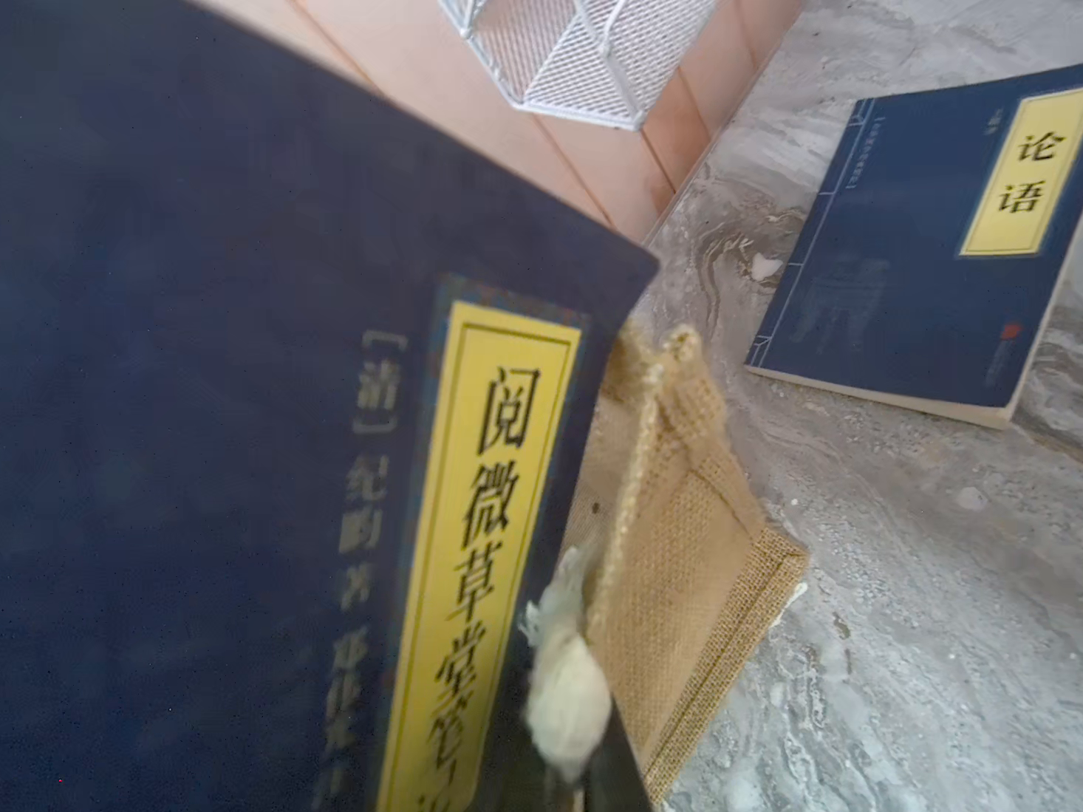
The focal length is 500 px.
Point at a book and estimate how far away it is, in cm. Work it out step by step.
Position in the image: (910, 306)
Opposite edges: (829, 168), (1066, 256)
Span in the image = sqrt((1066 - 829)**2 + (256 - 168)**2) = 253 px
Actual span ~ 13.7 cm
Distance from the camera = focal length * actual span / span in the image = 500 * 13.7 / 253 = 27.1 cm
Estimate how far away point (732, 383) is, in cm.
32.7
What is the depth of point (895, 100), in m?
0.310
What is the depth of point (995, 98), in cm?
27.5
